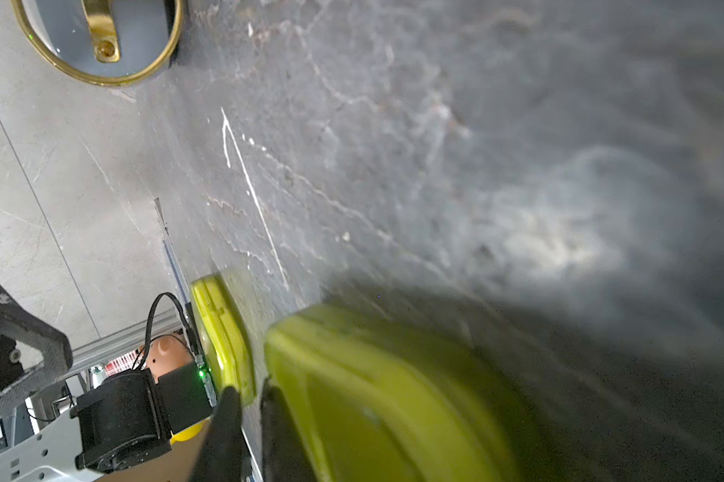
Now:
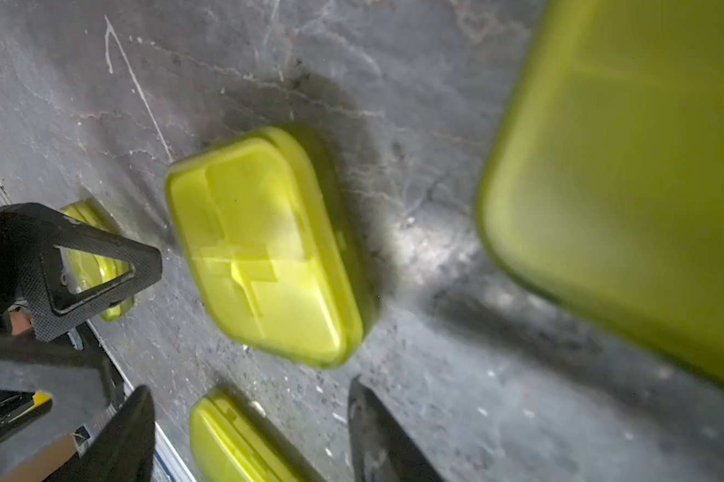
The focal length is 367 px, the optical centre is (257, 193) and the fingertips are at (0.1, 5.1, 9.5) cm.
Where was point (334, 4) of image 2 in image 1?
[587, 173]
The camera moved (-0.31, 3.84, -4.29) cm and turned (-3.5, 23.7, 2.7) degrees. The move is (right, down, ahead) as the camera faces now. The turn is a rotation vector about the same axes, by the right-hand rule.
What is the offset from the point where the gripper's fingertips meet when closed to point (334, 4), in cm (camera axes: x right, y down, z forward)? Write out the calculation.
Match in image 1: (587, 173)
Lens distortion: small, but non-square pixels can throw off triangulation
Depth by eye ~ 9.2 cm
Right of the camera ~ 1.9 cm
Down from the camera ~ -4.4 cm
Offset = (right, down, depth) - fingertips = (1.9, -4.4, 9.2) - (0.1, 5.1, 9.5) = (1.8, -9.5, -0.3) cm
Would the fingertips close on that exact spot? no
